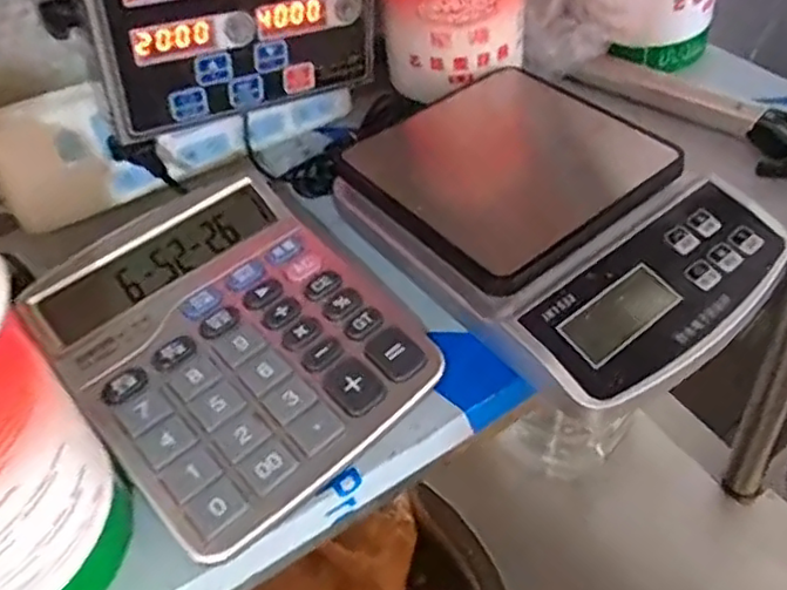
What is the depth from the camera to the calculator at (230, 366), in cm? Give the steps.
Edges: (129, 222), (331, 478)
Actual span across the line of sight ≈ 16.4 cm
Span in the image = √((331 − 129)² + (478 − 222)²) = 326 px
Focal length ≈ 710 px
Distance = focal length × actual span / span in the image = 710 × 16.4 / 326 = 35.7 cm
